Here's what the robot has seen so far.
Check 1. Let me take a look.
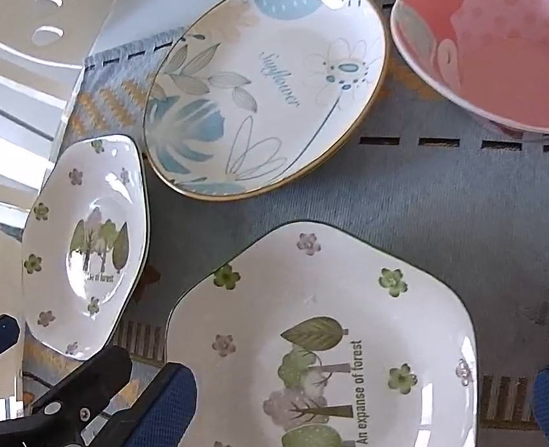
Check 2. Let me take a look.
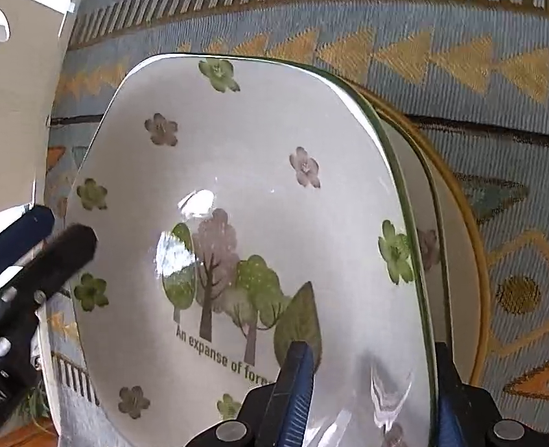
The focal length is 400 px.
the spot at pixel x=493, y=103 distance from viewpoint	137 mm.
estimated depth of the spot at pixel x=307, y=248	126 mm.
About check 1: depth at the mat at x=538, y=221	221 mm.
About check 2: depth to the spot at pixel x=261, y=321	141 mm.
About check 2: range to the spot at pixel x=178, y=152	147 mm.
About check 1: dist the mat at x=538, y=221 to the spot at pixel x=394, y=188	103 mm.
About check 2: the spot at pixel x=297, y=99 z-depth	108 mm.
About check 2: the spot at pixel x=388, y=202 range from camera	91 mm.
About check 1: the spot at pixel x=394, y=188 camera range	271 mm.
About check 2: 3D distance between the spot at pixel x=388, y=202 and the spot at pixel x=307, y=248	41 mm.
